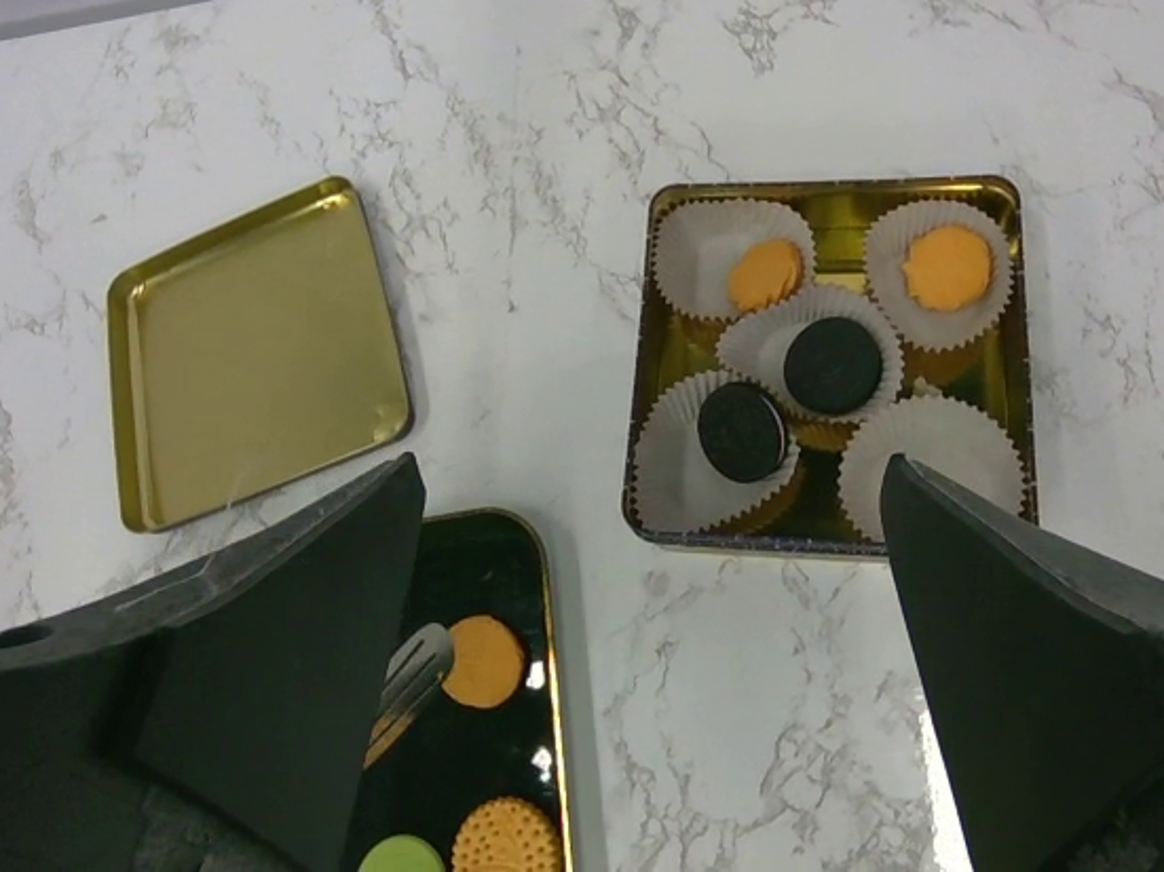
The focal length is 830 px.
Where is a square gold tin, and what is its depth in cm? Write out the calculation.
Position in the image: (250, 334)
Edges: (113, 404), (385, 301)
Span in the image = √((385 − 113)² + (404 − 301)²) = 291 px
True span ≈ 17.4 cm
Distance = focal length × true span ÷ span in the image = 830 × 17.4 ÷ 291 = 49.6 cm
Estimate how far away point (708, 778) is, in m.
0.36
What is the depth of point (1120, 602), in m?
0.08
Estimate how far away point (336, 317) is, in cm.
48.1
